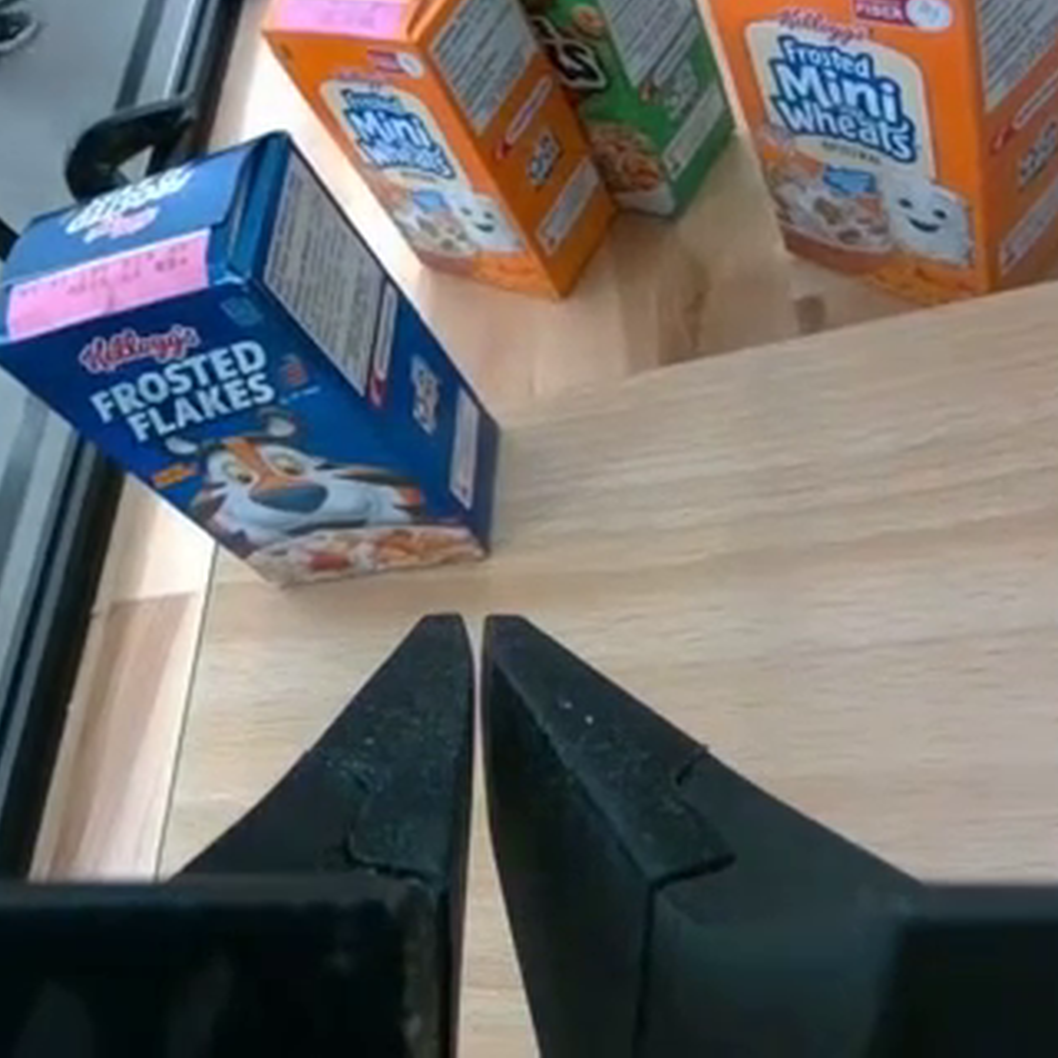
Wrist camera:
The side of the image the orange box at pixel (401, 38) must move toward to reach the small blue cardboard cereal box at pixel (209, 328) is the left.
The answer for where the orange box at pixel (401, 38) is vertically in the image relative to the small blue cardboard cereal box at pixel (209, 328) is up.
